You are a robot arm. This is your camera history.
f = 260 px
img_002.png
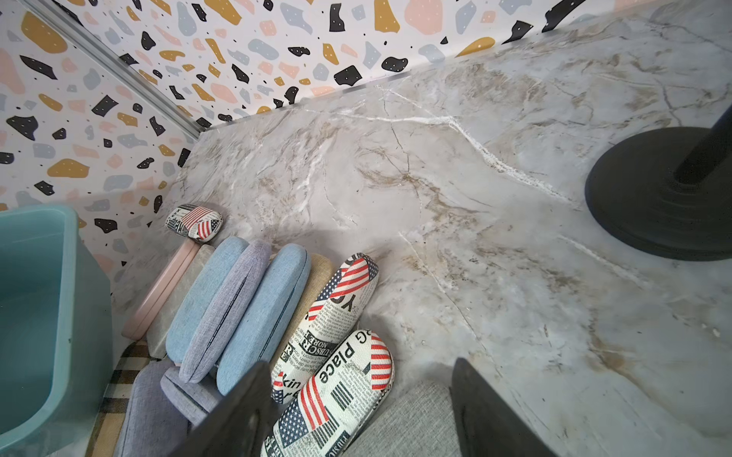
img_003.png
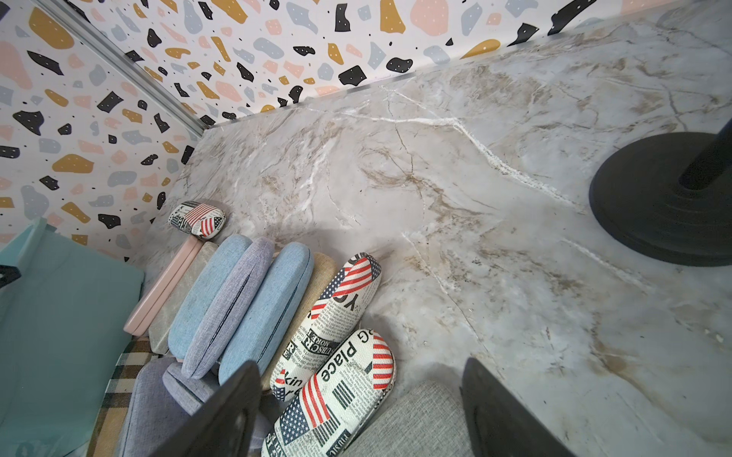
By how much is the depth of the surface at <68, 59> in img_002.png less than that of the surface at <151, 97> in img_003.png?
11.9 centimetres

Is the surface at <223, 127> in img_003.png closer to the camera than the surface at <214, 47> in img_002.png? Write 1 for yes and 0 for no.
0

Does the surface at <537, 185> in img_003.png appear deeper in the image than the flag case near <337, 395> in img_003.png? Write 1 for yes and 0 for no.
1

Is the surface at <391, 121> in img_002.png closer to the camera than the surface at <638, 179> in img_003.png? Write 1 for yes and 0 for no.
0

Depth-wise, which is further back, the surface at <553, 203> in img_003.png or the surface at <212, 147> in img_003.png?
the surface at <212, 147> in img_003.png

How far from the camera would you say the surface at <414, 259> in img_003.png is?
29.6 centimetres

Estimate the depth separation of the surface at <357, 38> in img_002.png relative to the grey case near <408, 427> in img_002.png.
24.4 centimetres

